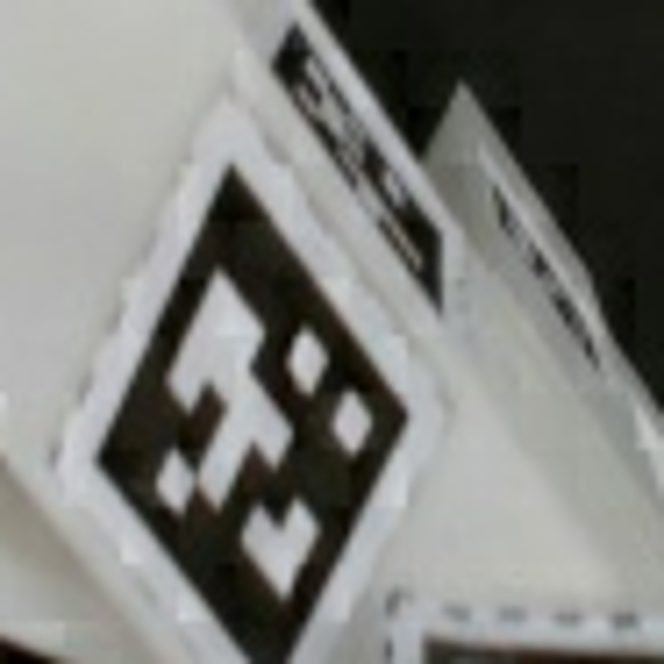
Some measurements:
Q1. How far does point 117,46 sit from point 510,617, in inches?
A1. Approximately 1.6 inches.

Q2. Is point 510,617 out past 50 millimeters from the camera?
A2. Yes.

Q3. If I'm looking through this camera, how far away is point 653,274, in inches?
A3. Approximately 7.6 inches.

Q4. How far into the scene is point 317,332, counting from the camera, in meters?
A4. Approximately 0.096 meters.

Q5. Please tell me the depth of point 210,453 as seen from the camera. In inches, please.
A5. Approximately 3.9 inches.

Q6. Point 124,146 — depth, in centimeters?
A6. Approximately 9.5 centimeters.

